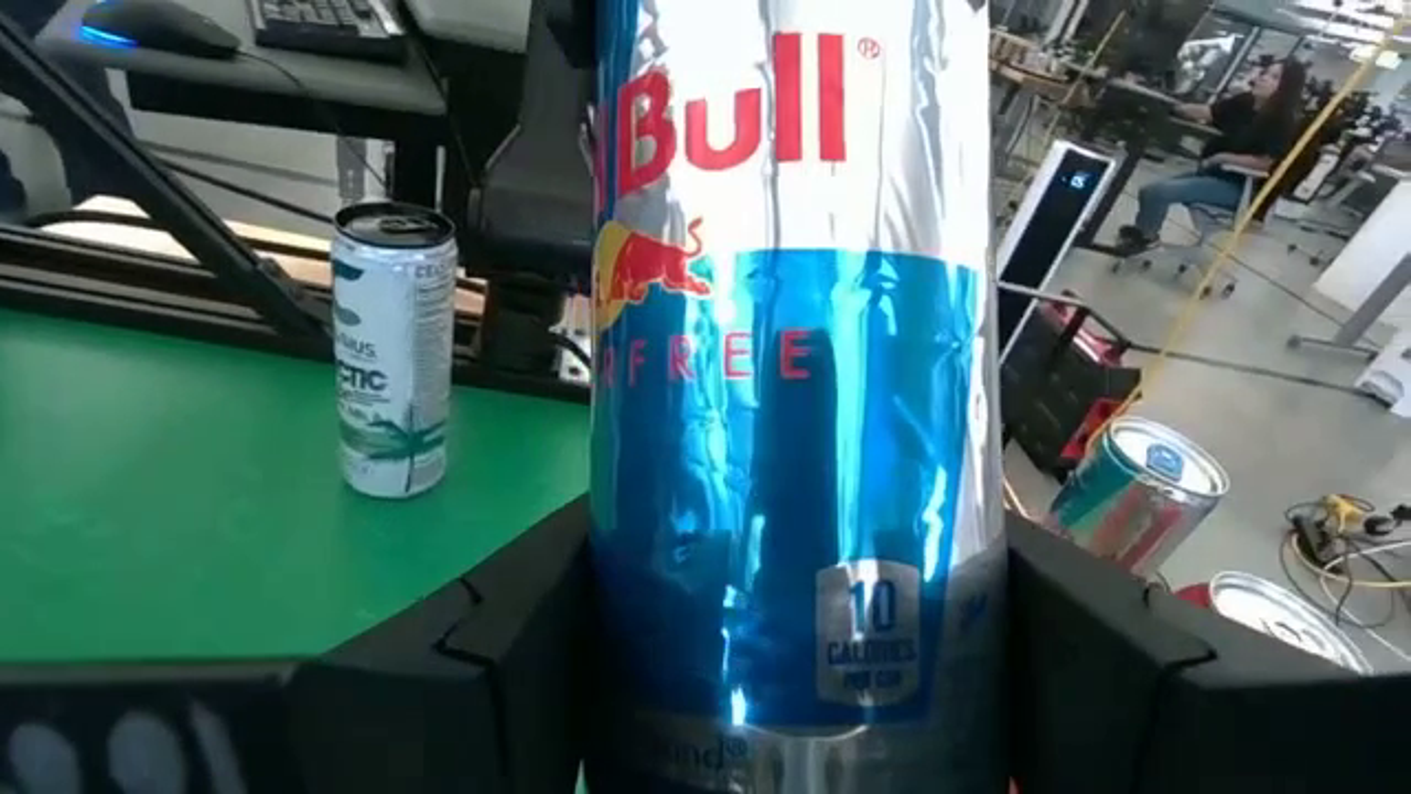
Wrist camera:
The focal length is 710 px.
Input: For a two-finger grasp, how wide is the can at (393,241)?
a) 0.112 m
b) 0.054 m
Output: b
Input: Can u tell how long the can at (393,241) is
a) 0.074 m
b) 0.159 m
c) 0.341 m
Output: b
